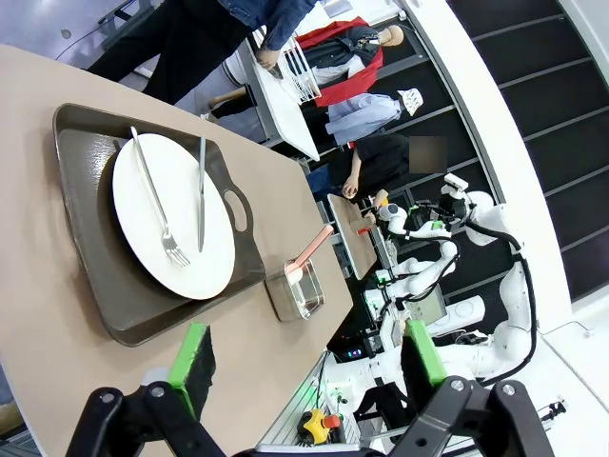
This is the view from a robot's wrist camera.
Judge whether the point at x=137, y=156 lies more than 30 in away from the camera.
no
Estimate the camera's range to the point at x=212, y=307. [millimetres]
505 mm
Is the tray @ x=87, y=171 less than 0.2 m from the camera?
no
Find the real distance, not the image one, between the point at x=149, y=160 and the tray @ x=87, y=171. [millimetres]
111 mm
